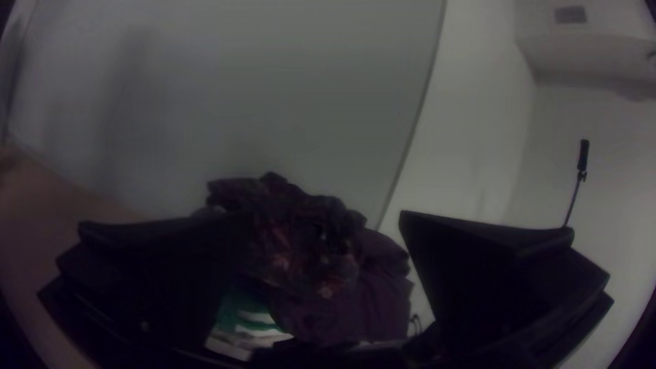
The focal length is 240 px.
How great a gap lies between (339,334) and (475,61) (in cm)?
108.6

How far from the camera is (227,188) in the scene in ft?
0.84

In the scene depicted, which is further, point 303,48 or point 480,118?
point 480,118

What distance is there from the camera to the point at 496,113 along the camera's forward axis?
3.094 feet

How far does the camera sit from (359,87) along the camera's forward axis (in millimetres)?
695

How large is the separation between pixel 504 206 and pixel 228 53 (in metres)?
1.64

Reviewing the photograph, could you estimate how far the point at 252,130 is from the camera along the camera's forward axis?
0.62 metres

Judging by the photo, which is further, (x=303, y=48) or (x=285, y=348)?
(x=303, y=48)

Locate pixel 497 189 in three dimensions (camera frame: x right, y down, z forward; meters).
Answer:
(0.961, 0.188, 1.080)

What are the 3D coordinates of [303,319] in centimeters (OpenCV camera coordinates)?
(-2.8, 18.4, 21.8)

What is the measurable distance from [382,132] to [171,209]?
2.355ft

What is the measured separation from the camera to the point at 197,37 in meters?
0.50

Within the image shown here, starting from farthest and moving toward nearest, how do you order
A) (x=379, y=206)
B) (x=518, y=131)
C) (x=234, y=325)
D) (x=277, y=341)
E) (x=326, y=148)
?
1. (x=518, y=131)
2. (x=379, y=206)
3. (x=326, y=148)
4. (x=277, y=341)
5. (x=234, y=325)

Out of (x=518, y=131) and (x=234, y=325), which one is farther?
(x=518, y=131)

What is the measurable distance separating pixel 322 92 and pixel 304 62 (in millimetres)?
102

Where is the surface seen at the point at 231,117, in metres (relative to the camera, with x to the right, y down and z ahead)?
(-0.263, -0.107, 0.592)

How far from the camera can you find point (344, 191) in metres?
0.76

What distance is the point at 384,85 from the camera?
723 millimetres

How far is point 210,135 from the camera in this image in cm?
58.3

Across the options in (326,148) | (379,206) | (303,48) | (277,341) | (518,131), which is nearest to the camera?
(277,341)

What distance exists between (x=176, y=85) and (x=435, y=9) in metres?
0.94

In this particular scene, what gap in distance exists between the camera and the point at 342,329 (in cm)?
22.6

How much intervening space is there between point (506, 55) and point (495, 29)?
0.517ft
